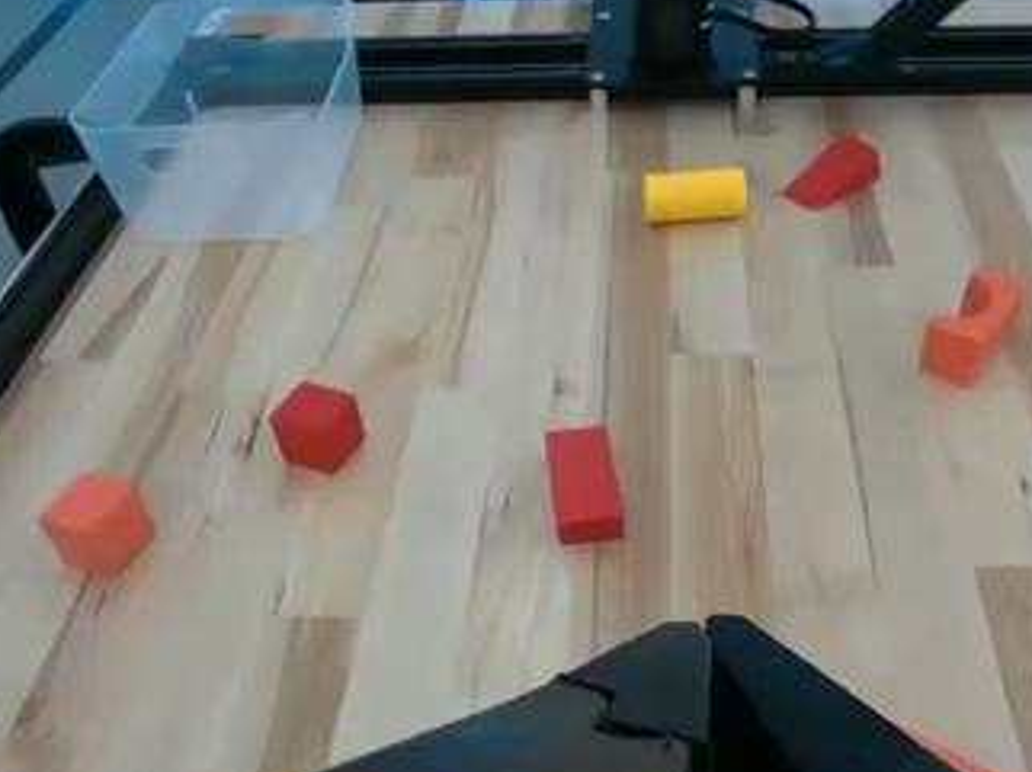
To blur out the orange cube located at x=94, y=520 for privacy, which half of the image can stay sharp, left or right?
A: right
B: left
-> A: right
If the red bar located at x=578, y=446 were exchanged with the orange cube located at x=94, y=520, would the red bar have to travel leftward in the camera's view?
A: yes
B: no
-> A: yes
